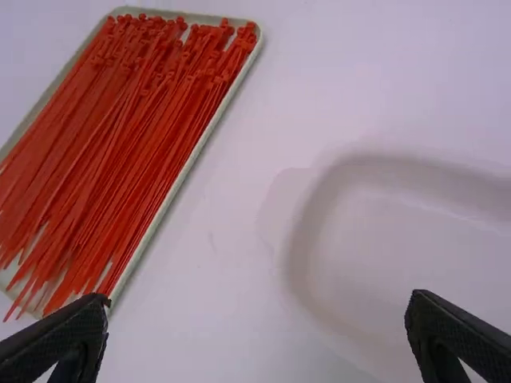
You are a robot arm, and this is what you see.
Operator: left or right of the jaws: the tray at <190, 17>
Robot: Left.
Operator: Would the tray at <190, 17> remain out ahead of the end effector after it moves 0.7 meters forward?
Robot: No.
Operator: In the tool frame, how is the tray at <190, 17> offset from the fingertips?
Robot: 0.087 meters left, 0.103 meters up and 0.385 meters forward.
